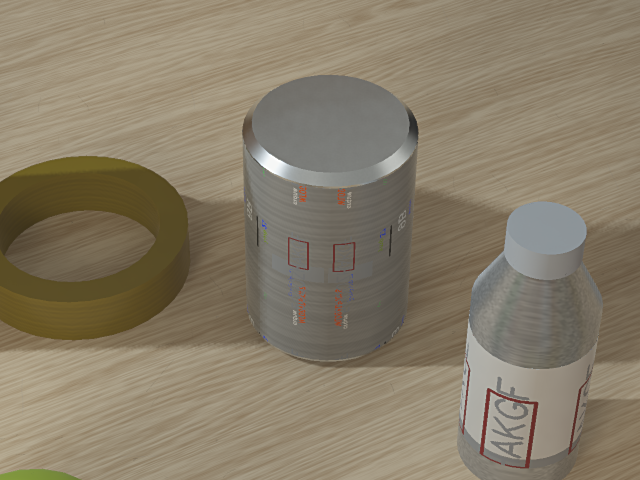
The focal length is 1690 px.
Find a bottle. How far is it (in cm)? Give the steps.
Position in the image: (530, 350)
Edge pixels: (467, 335), (595, 349)
Apparent span = sqrt((595 - 467)^2 + (349 - 335)^2) = 129 px
True span ≈ 5.0 cm
Distance from the camera = focal length * true span / apparent span = 1690 * 5.0 / 129 = 65.5 cm
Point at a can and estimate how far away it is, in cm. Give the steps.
Position in the image: (328, 215)
Edge pixels: (330, 75), (330, 361)
Apparent span = 361 - 75 = 286 px
True span ≈ 12.6 cm
Distance from the camera = focal length * true span / apparent span = 1690 * 12.6 / 286 = 74.5 cm
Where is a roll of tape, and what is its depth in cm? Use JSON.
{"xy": [107, 294], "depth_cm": 75.0}
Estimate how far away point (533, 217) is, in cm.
64.0
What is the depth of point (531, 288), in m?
0.64
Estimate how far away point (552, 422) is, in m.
0.67
